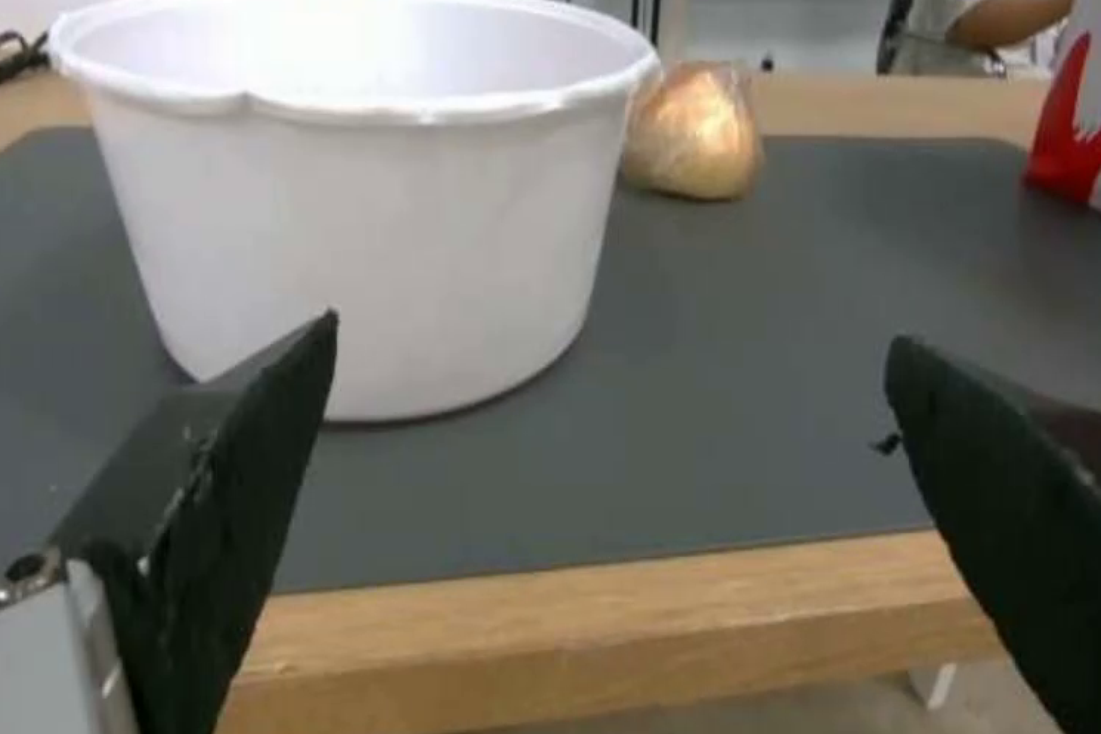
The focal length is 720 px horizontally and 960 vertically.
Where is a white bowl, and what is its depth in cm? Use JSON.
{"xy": [384, 154], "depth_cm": 21.0}
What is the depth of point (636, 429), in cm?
27.3
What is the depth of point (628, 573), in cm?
22.2
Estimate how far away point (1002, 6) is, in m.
1.81
